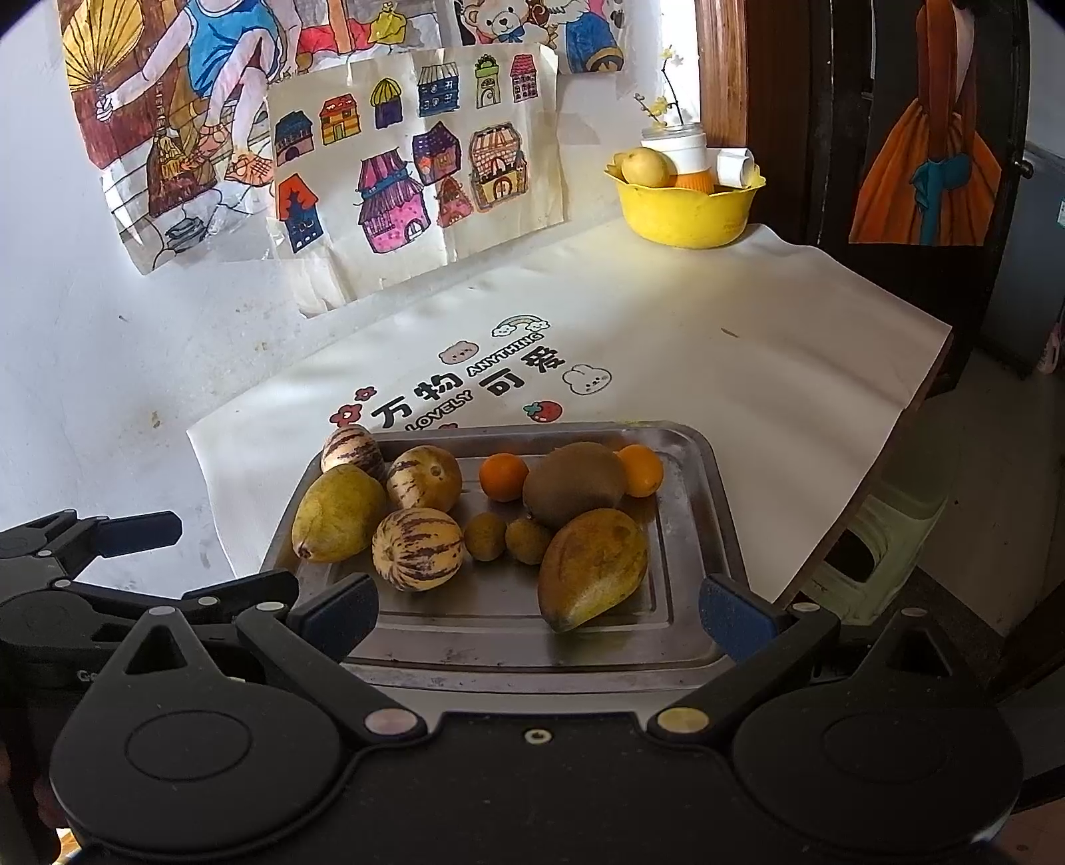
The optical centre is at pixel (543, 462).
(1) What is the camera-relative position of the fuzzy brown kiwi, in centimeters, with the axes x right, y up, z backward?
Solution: (2.0, -1.5, -28.7)
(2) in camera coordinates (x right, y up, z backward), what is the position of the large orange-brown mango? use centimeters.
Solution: (2.6, -5.3, -24.2)
